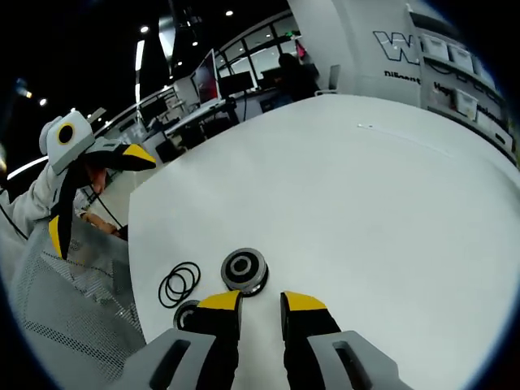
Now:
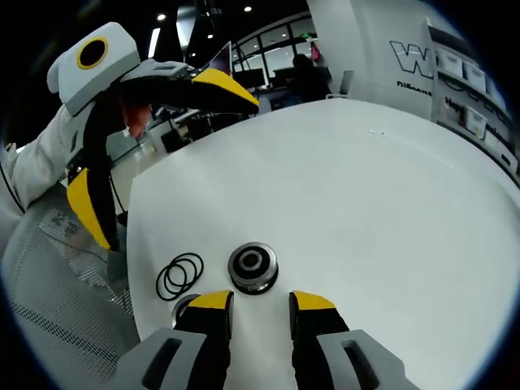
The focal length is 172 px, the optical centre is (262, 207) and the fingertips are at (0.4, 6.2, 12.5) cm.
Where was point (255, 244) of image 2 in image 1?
[245, 250]
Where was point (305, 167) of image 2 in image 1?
[294, 169]
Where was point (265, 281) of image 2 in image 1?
[256, 284]
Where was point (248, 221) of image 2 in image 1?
[240, 226]
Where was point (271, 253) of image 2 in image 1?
[260, 257]
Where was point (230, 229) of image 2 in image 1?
[223, 236]
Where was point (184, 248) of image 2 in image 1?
[182, 257]
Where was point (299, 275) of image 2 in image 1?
[290, 275]
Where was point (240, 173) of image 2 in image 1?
[231, 180]
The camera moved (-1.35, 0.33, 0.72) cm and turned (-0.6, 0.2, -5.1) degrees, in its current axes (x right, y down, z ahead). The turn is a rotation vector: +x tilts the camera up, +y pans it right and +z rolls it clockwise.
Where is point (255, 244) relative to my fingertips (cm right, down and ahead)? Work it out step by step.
Match in image 1: (245, 250)
Lens distortion: small
Without the rotation = (245, 250) rotated by (0.6, -0.2, 5.1) degrees = (241, 246)
Shift in x = 241 − 255 = -14 px
Pixels from centre = 241 − 262 = -21 px
Depth = (focal length × move right − pixels from centre × move ahead) / shift = (172 × (-1.35) − (-21) × 0.72) / (-14) = (-232.2 − (-15.12)) / (-14) = -217.08 / (-14) = 15.5 cm
Right of the camera = (x − centre x) × depth / focal length = (255 − 262) × 15.5 / 172 = -0.6 cm
Down from the camera = (y − centre y) × depth / focal length = (244 − 207) × 15.5 / 172 = 3.3 cm
From the fingertips = (right, down, depth) − fingertips = (-0.6, 3.3, 15.5) − (0.4, 6.2, 12.5) = (-1.0, -2.9, 3.0) cm
If I closed now, would that point be between the fingertips? no
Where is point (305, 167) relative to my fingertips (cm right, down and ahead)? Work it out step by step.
Match in image 1: (294, 169)
Lens distortion: small
Without the rotation = (294, 169) rotated by (0.6, -0.2, 5.1) degrees = (297, 170)
Shift in x = 297 − 305 = -8 px, too small to triangulate
Depth by eye ≈ 26.5 cm
Right of the camera ≈ 7.0 cm
Down from the camera ≈ -6.4 cm
From the fingertips = (right, down, depth) − fingertips = (7.0, -6.4, 26.5) − (0.4, 6.2, 12.5) = (6.6, -12.6, 14.0) cm
If I closed now, would that point be between the fingertips? no
